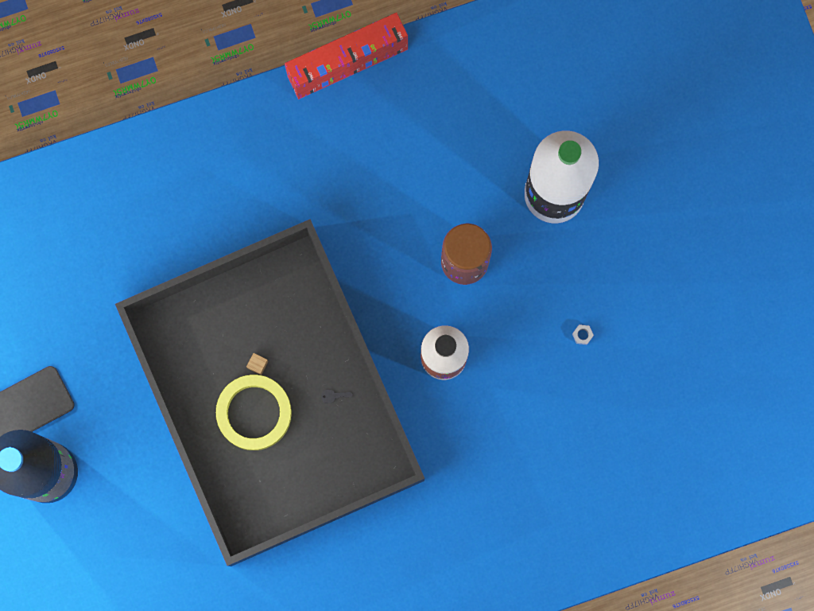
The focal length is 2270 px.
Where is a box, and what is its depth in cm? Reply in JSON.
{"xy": [346, 56], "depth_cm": 323.2}
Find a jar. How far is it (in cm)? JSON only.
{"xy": [466, 254], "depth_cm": 313.2}
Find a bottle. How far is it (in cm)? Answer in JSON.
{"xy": [36, 467], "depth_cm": 298.2}
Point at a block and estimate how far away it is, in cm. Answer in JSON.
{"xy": [257, 363], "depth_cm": 323.8}
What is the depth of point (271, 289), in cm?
327.4
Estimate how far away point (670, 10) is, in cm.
333.0
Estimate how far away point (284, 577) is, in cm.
322.5
